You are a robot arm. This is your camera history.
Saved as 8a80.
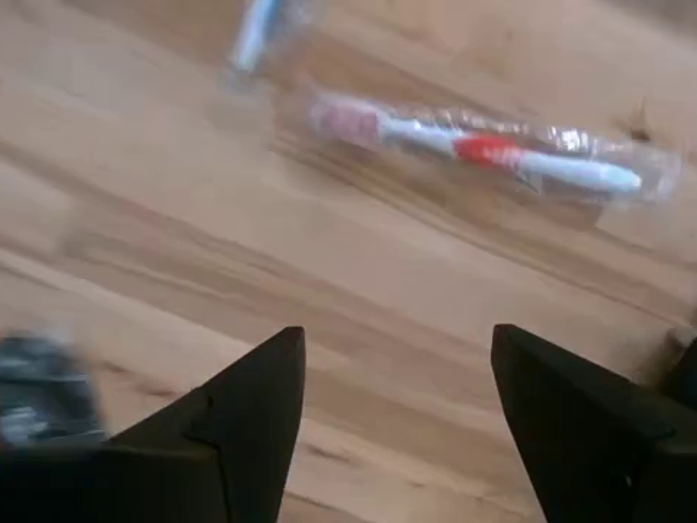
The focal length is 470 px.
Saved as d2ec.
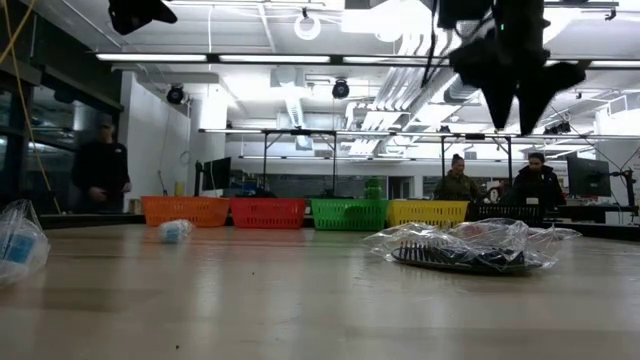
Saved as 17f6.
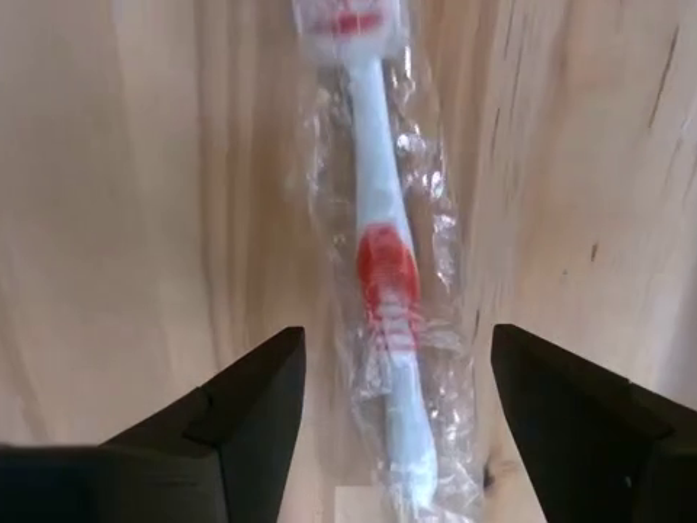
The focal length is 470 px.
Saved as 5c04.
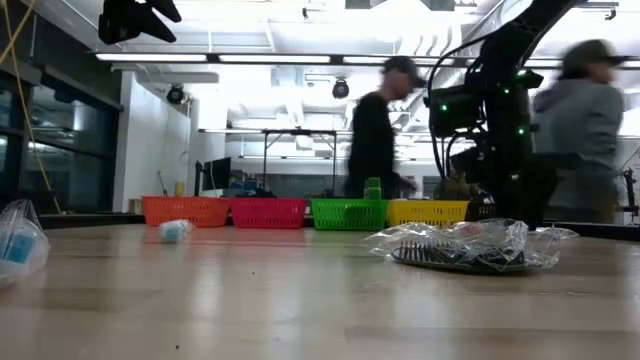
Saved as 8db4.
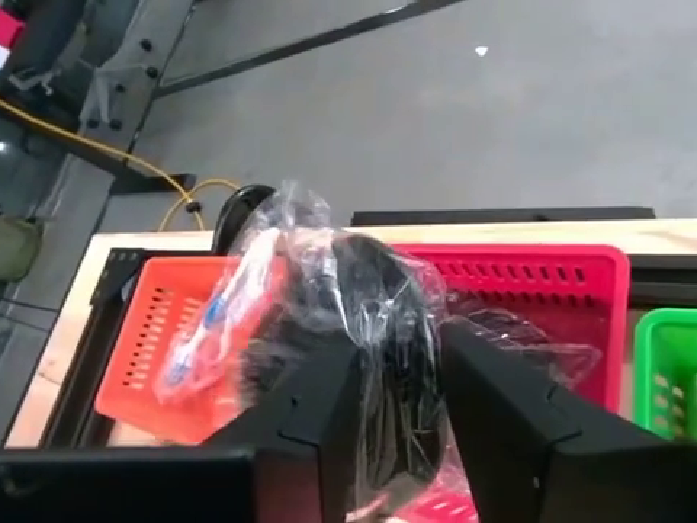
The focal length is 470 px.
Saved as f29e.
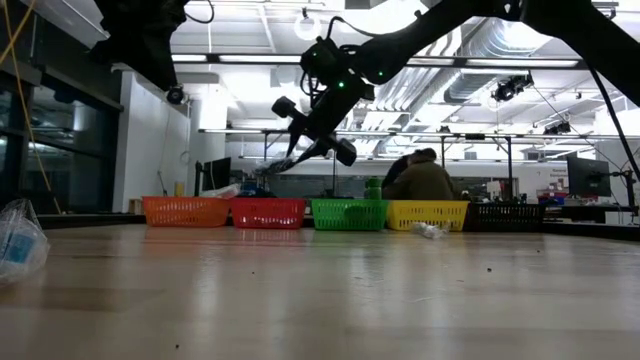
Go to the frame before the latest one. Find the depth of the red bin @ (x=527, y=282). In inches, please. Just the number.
8.1

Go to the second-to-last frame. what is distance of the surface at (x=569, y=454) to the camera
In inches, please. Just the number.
2.1

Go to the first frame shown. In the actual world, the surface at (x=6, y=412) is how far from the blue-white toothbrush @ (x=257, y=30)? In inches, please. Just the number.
10.2

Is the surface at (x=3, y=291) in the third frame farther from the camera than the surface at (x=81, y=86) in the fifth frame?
No

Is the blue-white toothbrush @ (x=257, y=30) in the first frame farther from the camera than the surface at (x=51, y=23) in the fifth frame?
No

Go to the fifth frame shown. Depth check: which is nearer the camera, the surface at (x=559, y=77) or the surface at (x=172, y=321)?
surface at (x=172, y=321)

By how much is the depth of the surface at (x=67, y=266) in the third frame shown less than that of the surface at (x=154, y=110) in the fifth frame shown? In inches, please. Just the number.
103.6

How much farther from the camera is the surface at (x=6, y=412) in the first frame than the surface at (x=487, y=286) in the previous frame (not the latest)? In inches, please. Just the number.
2.1

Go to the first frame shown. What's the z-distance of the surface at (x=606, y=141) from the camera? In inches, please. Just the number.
8.8

